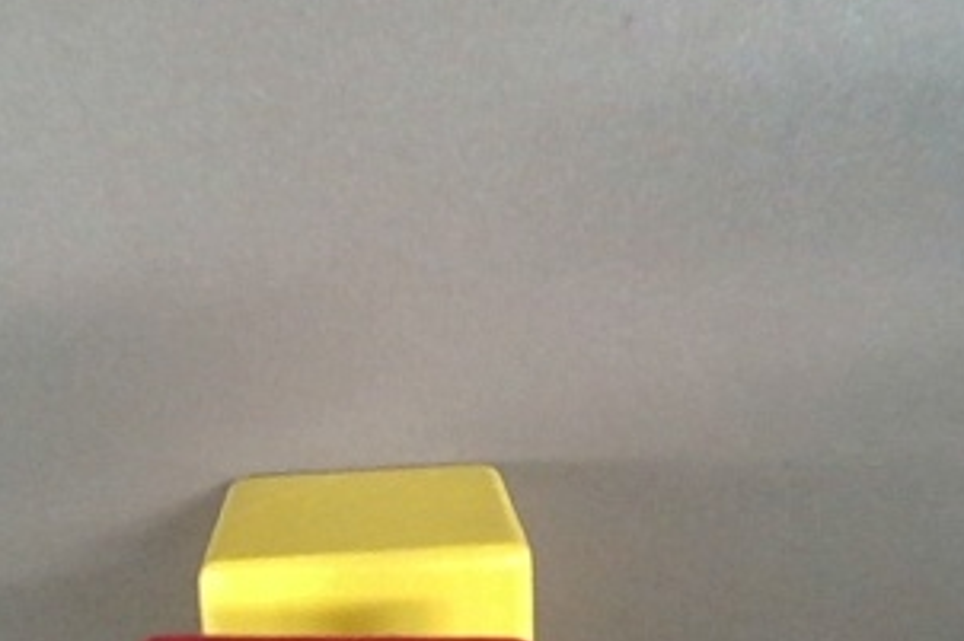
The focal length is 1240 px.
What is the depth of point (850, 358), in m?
0.23
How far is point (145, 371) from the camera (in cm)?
23.0
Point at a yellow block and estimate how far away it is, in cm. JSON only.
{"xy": [391, 550], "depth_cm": 19.1}
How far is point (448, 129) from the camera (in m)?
0.22
